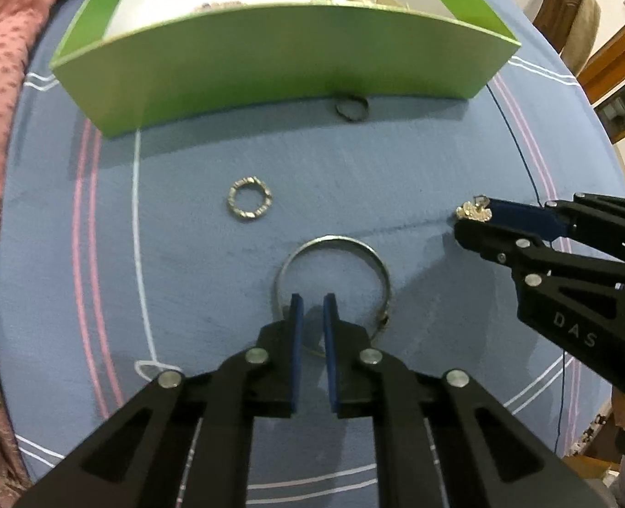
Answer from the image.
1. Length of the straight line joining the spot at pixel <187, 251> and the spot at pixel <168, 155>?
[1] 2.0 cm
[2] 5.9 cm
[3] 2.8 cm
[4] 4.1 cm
2
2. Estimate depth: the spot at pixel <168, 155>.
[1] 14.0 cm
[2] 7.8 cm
1
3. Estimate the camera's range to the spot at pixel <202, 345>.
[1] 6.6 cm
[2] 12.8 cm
2
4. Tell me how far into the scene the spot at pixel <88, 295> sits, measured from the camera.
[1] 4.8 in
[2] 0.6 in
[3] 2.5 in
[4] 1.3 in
1
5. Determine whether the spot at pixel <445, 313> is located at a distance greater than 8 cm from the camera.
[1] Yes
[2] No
1
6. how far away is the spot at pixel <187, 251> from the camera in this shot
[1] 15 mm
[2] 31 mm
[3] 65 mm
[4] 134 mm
4
